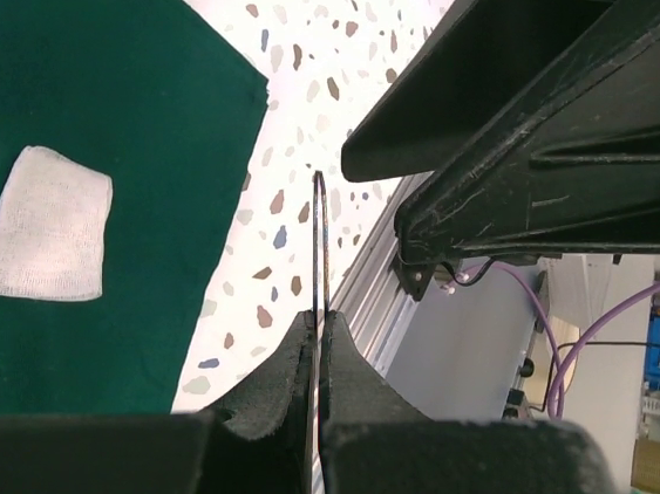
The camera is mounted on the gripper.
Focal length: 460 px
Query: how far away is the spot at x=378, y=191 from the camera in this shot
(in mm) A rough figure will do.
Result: 448 millimetres
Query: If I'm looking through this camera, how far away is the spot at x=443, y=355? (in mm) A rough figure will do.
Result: 591 millimetres
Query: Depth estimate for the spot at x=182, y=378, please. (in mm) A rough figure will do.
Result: 286 millimetres
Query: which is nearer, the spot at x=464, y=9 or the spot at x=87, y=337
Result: the spot at x=464, y=9
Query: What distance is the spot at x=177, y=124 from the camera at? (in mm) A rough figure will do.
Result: 267 millimetres
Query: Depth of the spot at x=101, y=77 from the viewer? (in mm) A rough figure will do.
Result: 231 millimetres
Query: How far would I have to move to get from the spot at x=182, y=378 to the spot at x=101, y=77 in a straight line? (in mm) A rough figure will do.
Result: 177 millimetres
